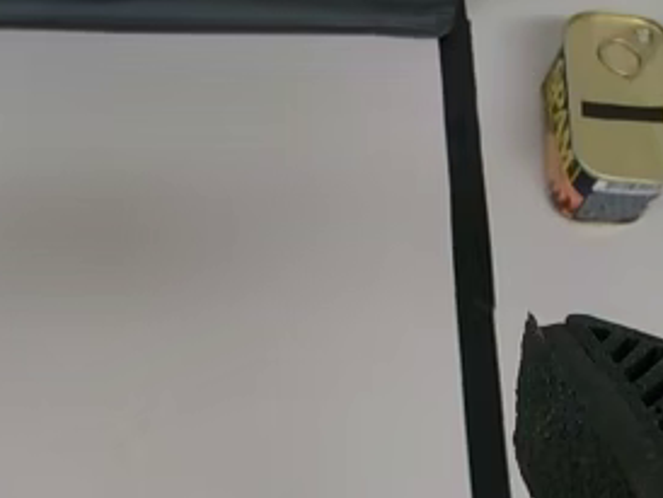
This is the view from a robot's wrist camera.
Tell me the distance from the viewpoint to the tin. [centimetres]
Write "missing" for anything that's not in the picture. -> Looking through the camera, the tin is about 48 cm away.
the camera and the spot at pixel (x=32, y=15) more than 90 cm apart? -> No
